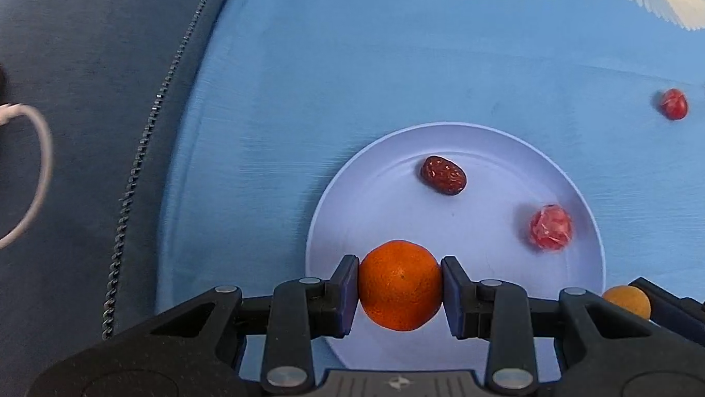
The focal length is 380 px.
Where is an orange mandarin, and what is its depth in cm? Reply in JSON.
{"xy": [400, 284], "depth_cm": 13.1}
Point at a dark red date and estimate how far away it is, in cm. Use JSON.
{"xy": [442, 175], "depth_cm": 26.0}
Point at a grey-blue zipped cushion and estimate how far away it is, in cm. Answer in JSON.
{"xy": [104, 59], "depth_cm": 18.1}
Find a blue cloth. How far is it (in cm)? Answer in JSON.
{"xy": [413, 59], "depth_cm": 33.5}
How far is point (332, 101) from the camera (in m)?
0.305
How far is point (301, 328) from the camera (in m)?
0.076
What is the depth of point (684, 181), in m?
0.295
